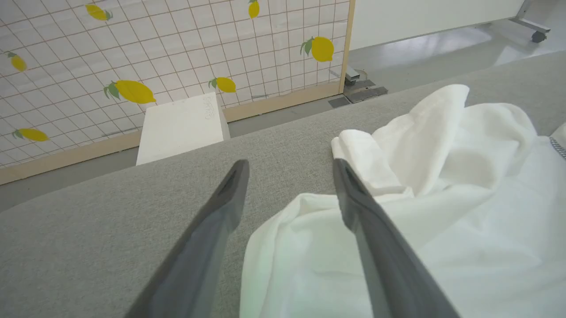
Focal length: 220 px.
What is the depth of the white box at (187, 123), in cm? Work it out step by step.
Real size ≈ 23.7 cm
Endpoints: (140, 137), (222, 113)
Size in pixels = sqrt((222 - 140)^2 + (137 - 113)^2) = 85 px
Depth = focal length * real size / size in pixels = 220 * 23.7 / 85 = 61.3 cm
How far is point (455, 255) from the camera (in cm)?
13.9
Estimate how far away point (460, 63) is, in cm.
101.5
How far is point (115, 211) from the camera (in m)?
0.195
